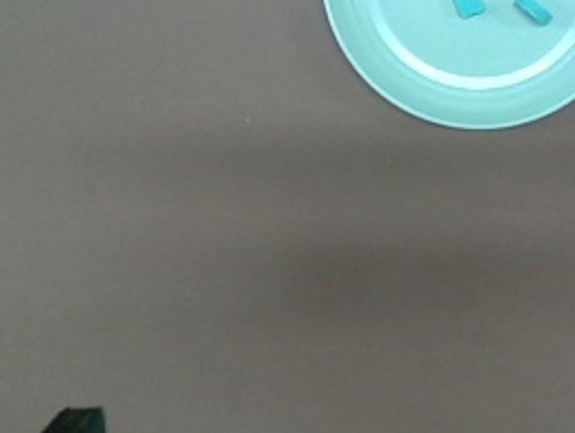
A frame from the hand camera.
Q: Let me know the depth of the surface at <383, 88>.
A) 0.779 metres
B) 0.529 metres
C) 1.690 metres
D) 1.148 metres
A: B)
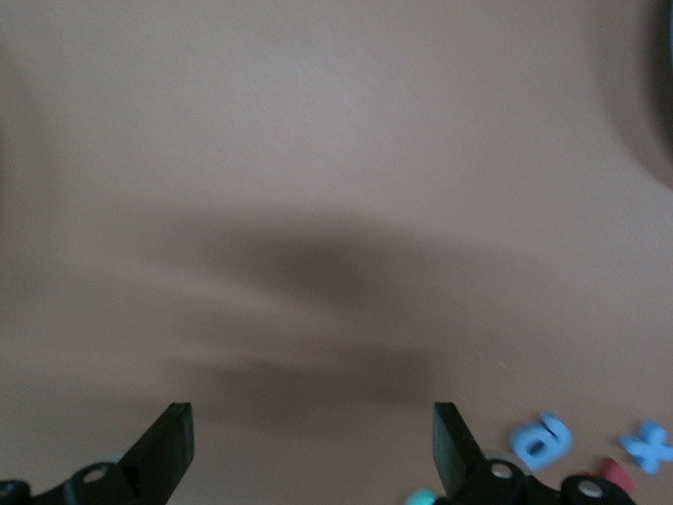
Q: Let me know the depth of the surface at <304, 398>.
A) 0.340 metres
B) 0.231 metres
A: B)
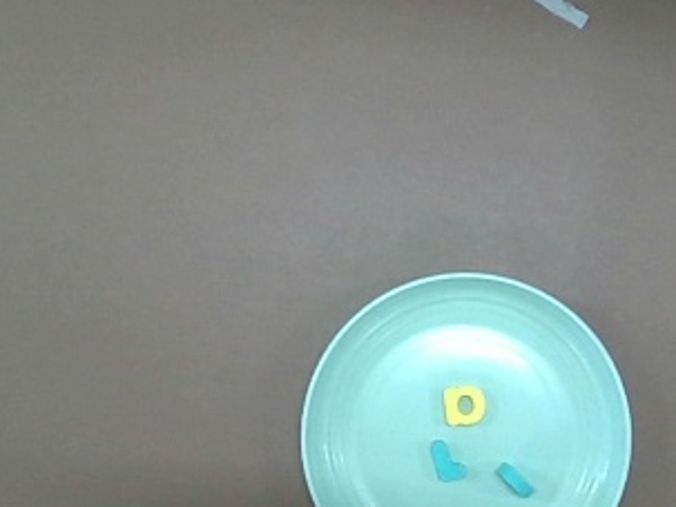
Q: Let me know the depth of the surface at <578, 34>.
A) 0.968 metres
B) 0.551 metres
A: B)
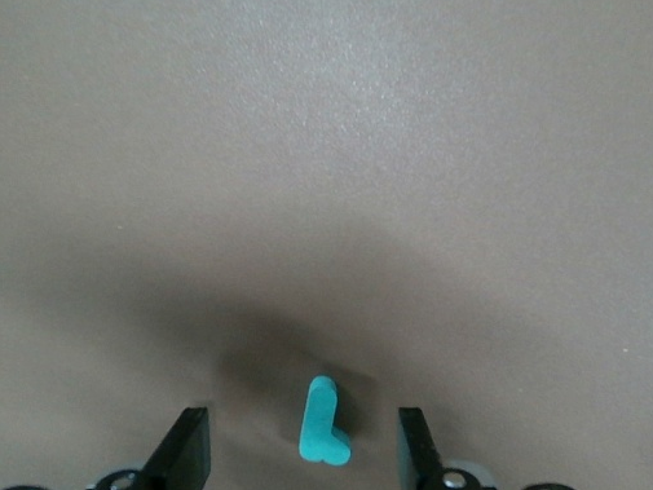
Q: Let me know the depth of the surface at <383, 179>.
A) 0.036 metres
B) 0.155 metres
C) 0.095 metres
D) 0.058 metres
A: B)
